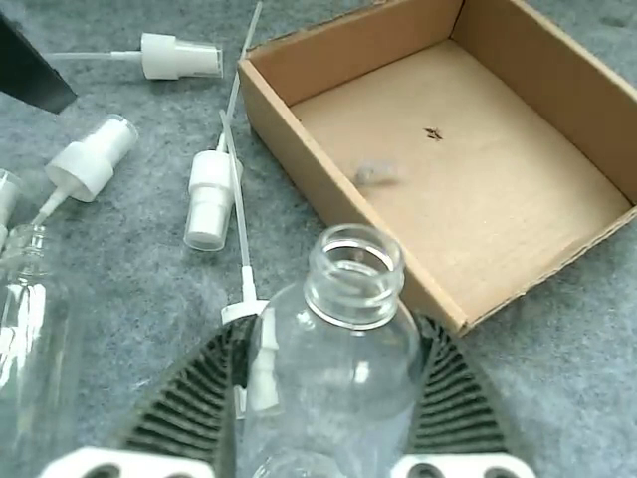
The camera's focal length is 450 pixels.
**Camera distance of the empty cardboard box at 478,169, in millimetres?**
241

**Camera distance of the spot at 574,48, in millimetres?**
232

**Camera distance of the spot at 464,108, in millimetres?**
263

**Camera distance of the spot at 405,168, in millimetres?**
237

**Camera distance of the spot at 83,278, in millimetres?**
196

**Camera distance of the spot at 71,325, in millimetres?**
186

